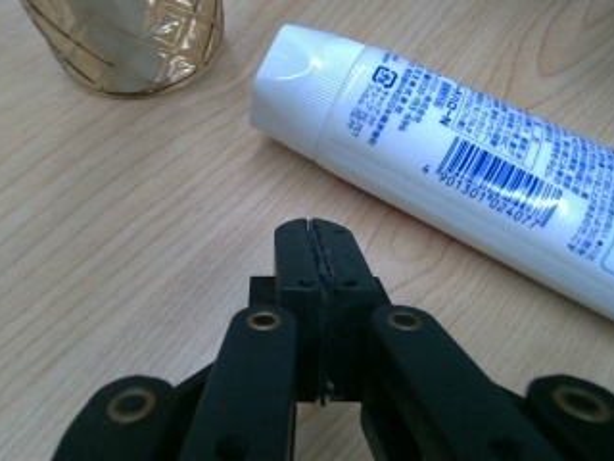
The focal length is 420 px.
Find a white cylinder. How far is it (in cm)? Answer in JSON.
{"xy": [543, 196], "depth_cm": 11.0}
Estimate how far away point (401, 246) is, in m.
0.13
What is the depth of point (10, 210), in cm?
14.4
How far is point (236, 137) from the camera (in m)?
0.16
